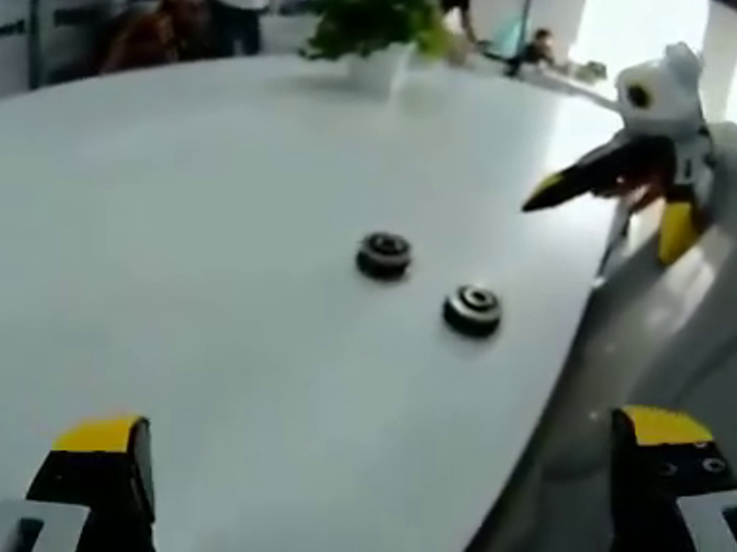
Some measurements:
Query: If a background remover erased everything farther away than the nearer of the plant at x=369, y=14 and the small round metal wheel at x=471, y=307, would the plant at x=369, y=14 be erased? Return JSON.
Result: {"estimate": "yes"}
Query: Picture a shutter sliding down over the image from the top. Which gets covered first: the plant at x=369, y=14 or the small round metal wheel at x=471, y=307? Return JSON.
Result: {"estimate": "the plant"}
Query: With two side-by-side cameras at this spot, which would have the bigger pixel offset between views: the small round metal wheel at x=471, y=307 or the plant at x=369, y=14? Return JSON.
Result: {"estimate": "the small round metal wheel"}
